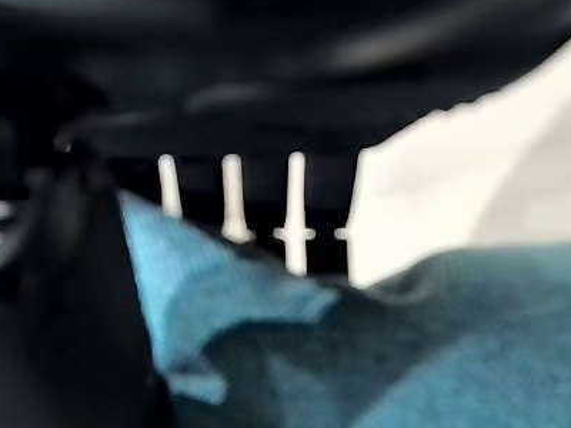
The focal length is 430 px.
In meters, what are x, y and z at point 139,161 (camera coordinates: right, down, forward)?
(-0.037, -0.013, 0.106)

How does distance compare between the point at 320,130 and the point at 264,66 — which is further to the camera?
the point at 320,130

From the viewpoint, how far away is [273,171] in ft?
0.372

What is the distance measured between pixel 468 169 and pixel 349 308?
0.286 meters

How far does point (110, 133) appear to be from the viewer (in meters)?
0.070

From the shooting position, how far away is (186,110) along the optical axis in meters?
0.070

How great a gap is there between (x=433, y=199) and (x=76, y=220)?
368mm

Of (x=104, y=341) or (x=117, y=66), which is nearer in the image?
(x=117, y=66)

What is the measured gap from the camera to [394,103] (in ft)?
0.257

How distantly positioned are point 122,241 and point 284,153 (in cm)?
3.8

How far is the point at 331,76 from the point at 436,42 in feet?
0.051

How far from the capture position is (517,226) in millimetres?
332

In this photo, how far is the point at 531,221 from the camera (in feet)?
1.065

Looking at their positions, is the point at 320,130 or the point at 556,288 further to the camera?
the point at 556,288

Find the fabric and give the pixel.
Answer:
(486, 394)

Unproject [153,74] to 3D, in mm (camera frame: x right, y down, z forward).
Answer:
(-19, -20, 62)

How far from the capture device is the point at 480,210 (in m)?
0.359

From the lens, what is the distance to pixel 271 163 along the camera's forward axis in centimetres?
11.1
